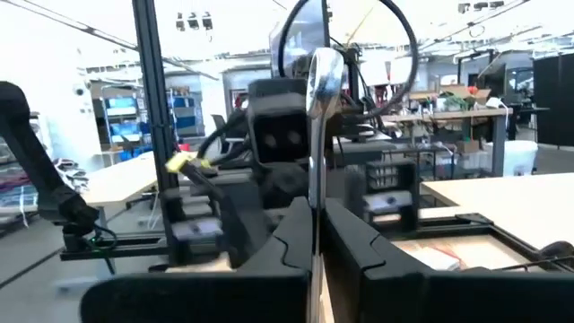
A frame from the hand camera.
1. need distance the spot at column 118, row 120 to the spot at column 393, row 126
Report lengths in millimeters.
3418 millimeters
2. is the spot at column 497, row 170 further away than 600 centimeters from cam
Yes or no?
no
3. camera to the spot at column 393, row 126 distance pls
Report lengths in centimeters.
253.1 centimeters
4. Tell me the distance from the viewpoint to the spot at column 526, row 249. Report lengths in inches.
21.9 inches
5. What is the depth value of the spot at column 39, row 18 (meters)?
3.058 meters
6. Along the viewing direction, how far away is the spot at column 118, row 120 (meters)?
3.808 meters
